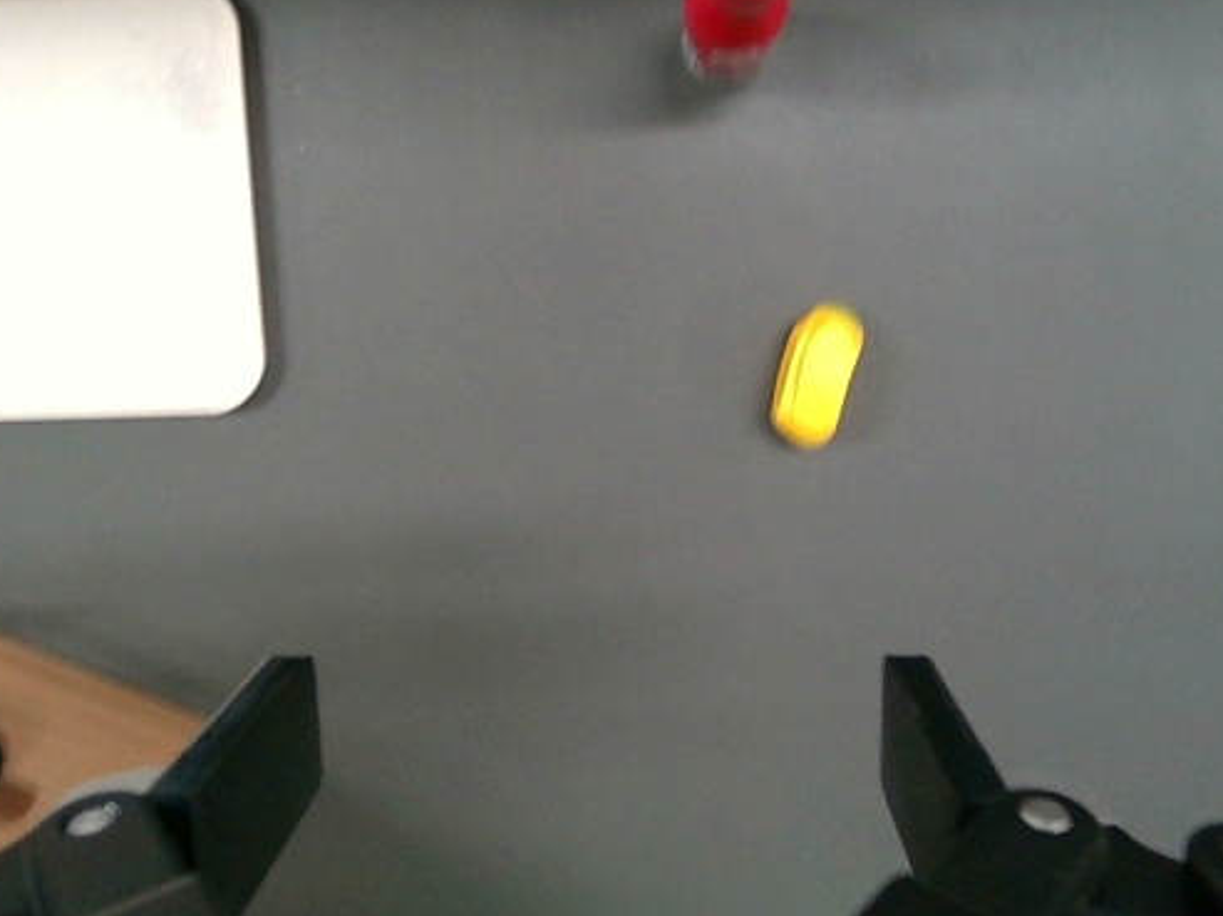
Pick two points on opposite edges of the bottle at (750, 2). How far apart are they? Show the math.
True size ≈ 5.1 cm
Endpoints: (685, 2), (790, 2)
Size in pixels = 790 − 685 = 105 px
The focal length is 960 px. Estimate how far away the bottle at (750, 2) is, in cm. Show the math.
Depth = focal length × true size / size in pixels = 960 × 5.1 / 105 = 46.6 cm
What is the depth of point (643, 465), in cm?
60.4
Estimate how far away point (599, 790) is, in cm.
62.8
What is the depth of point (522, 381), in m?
0.599
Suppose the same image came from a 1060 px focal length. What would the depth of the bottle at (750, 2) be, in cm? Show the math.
Depth = focal length × true size / size in pixels = 1060 × 5.1 / 105 = 51.5 cm
